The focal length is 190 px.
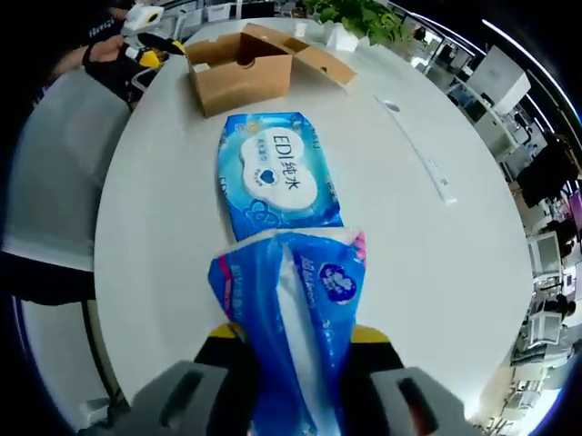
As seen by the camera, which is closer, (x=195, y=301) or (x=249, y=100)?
(x=195, y=301)

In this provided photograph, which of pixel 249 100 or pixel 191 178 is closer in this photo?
pixel 191 178

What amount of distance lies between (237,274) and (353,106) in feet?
1.23

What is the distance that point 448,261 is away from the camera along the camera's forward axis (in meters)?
0.23

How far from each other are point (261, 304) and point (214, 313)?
128 millimetres

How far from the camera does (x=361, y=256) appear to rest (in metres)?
0.09

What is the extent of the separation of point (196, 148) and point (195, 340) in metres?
0.25

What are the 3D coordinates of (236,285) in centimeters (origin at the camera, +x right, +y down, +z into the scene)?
(-2.9, 2.4, 8.4)

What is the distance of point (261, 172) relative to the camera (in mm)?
179

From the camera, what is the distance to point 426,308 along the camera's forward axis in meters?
0.20

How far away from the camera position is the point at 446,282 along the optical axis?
0.709 feet

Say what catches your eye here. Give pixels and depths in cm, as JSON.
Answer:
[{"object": "blue tissue pack", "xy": [296, 317], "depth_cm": 7.0}]

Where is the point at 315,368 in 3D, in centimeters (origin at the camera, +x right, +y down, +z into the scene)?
(0.6, 5.2, 6.1)

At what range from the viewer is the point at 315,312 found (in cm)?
7.2

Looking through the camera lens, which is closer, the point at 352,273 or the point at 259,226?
the point at 352,273

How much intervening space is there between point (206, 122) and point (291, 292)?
0.30 meters

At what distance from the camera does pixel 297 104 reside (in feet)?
0.93

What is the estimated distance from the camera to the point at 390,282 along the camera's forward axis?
0.20 meters
